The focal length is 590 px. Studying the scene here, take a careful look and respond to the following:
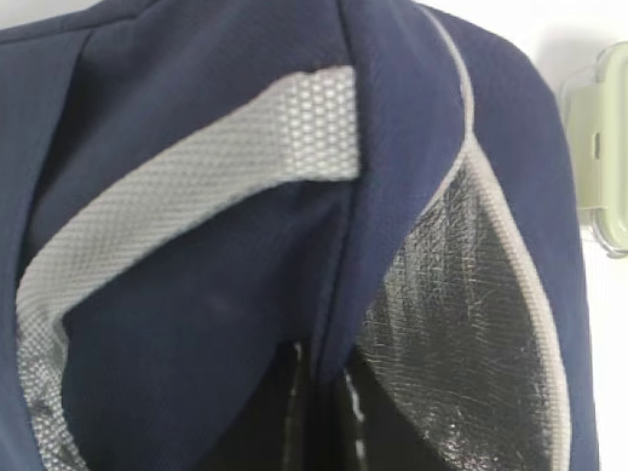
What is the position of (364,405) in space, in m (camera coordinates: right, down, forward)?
(0.008, 0.026, 0.091)

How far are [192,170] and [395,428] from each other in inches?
2.03

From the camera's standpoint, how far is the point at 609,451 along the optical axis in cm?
43.7

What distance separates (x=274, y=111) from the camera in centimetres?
9.2

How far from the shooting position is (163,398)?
0.12 metres

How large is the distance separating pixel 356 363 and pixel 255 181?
3.7 cm

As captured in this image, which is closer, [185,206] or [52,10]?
[185,206]

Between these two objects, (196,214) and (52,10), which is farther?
(52,10)

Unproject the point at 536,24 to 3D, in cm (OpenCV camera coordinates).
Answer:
(14.0, -13.2, 38.0)

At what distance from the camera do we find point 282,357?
4.18 inches

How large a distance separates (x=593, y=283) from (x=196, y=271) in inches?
14.83

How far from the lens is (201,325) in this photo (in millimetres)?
118

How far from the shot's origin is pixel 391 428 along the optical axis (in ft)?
0.28

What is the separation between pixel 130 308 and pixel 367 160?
6.0 centimetres

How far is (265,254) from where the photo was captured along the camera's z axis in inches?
4.23

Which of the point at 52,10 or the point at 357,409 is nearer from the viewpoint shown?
the point at 357,409

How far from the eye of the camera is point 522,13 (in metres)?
0.38

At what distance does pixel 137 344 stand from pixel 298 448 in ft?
0.18

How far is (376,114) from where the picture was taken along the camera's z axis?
92 millimetres

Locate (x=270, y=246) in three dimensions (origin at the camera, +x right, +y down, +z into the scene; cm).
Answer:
(-0.8, 0.2, 10.6)

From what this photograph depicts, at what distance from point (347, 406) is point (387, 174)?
1.43 inches
